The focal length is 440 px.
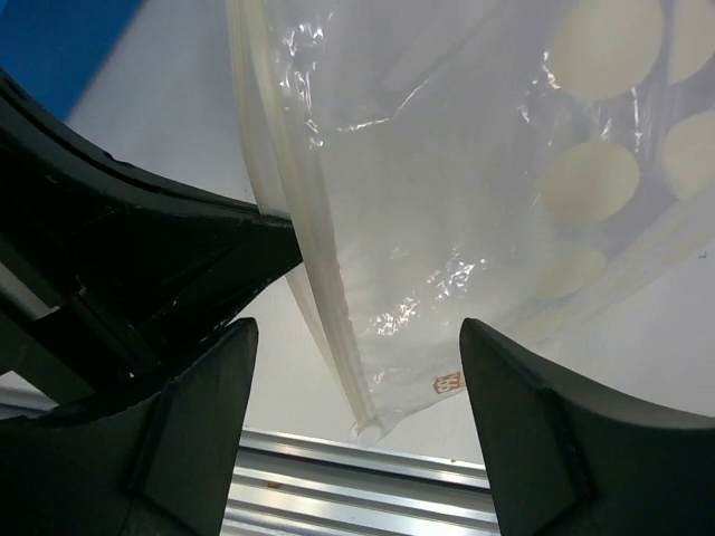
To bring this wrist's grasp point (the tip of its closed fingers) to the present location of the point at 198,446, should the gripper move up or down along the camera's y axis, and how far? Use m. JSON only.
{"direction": "down", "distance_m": 0.019}

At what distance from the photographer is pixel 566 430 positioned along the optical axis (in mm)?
73

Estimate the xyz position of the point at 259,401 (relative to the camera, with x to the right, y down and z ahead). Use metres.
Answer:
(-0.091, 0.115, 0.390)

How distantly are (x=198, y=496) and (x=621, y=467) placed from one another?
0.085m

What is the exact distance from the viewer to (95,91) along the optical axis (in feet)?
1.164

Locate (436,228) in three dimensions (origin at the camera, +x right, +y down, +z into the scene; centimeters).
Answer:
(5.5, -3.3, 32.5)

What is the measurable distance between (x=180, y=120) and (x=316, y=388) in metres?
0.246

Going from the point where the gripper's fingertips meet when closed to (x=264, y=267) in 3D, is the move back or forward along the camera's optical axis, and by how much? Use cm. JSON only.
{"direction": "forward", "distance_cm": 2.8}

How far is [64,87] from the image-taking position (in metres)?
0.329

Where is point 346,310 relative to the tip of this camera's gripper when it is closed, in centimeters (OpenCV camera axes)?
(-1.0, 1.0, 19.3)

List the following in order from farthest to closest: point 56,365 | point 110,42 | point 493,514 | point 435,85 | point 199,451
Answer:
point 493,514 → point 110,42 → point 435,85 → point 56,365 → point 199,451

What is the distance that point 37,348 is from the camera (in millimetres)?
117

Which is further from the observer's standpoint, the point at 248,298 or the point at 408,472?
the point at 408,472

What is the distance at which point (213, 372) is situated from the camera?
107 millimetres

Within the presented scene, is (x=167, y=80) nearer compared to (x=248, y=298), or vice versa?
(x=248, y=298)

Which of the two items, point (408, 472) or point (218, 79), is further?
point (408, 472)

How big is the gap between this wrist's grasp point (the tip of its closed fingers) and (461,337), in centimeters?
3.7

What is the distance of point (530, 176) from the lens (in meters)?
0.302

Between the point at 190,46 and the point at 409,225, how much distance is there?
21.6 cm

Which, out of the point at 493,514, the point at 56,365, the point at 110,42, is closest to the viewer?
the point at 56,365

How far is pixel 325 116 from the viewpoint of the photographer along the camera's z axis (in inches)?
12.35

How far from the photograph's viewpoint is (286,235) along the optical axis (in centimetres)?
17.7

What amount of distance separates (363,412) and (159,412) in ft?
0.999

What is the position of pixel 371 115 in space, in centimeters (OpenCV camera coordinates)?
(0.7, -11.2, 31.1)

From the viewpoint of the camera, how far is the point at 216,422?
0.108 m

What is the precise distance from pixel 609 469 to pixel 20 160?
0.135m

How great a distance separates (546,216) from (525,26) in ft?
0.411
